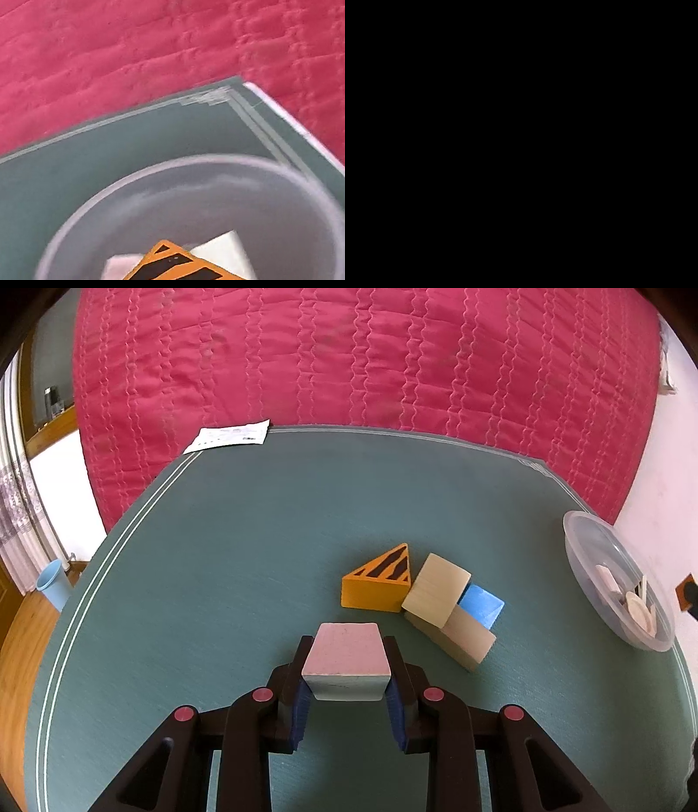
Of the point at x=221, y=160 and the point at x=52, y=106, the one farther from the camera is the point at x=52, y=106.
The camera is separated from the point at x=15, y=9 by 19.8 inches.
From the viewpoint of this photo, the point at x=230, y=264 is 7.3 inches away.
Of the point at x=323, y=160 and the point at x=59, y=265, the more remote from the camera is the point at x=323, y=160.
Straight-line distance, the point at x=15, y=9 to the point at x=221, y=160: 18.2 inches.
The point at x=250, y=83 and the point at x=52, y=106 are 14.1 inches apart.
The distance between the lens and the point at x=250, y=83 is 22.0 inches.
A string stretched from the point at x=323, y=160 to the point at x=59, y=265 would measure 10.6 inches.
